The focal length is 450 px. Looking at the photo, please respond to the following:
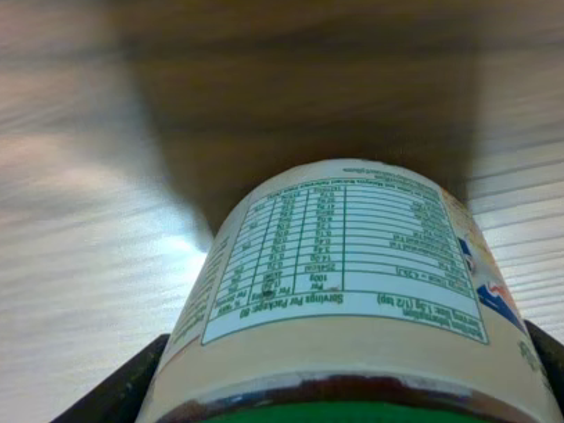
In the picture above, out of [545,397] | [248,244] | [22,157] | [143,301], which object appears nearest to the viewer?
[545,397]

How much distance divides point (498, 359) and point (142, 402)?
5.3 cm

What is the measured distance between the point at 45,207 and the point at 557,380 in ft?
0.367

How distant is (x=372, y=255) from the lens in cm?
7.0

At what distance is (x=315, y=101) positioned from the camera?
96 millimetres

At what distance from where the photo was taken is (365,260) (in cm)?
6.9

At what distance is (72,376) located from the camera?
0.146 m

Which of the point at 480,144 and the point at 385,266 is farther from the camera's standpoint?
the point at 480,144

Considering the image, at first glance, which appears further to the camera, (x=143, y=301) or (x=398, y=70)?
(x=143, y=301)

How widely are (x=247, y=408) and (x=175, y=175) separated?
64mm

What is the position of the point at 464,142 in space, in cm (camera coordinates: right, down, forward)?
(4.2, -1.6, 10.0)

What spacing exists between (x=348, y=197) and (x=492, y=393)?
0.041m

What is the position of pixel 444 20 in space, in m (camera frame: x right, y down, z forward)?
(0.032, -0.038, 0.085)

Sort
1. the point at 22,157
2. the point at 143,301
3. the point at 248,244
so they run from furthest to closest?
the point at 143,301 > the point at 22,157 > the point at 248,244

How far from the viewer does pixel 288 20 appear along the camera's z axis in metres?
0.087

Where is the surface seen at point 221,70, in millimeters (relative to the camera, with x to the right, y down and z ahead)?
(-12, -29, 93)

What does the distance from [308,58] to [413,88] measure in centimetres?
2.3

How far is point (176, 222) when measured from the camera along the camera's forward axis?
0.114 metres

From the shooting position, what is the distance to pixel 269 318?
64 millimetres

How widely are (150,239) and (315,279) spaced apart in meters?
0.062

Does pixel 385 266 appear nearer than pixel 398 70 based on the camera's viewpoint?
Yes

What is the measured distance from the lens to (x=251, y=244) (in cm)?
8.2

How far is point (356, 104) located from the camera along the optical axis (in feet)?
0.314
